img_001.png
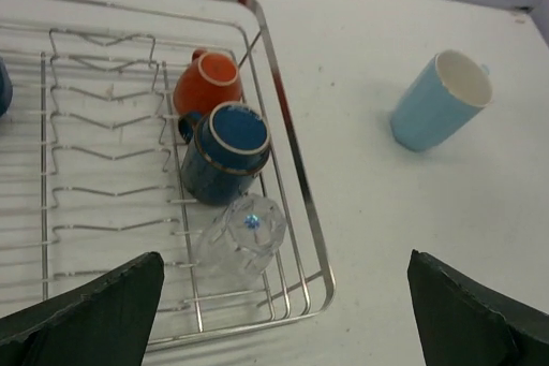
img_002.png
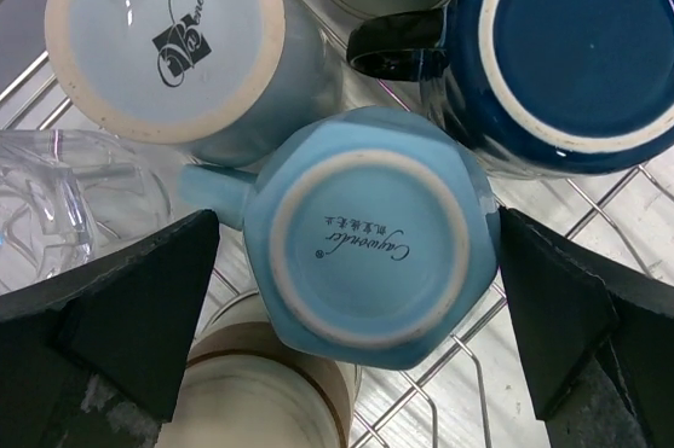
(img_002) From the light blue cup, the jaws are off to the right as seen in the photo.
